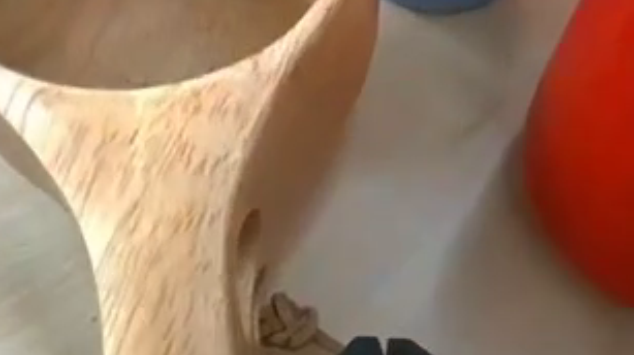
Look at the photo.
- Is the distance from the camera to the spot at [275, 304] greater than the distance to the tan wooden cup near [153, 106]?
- Yep
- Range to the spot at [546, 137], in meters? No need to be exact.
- It's 0.15 meters away.
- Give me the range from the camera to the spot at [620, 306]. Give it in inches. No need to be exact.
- I'd say 6 inches.
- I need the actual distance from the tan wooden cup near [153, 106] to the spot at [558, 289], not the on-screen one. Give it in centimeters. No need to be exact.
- About 11 centimeters apart.
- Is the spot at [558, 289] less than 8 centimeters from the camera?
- Nope
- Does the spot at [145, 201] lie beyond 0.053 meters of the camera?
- Yep
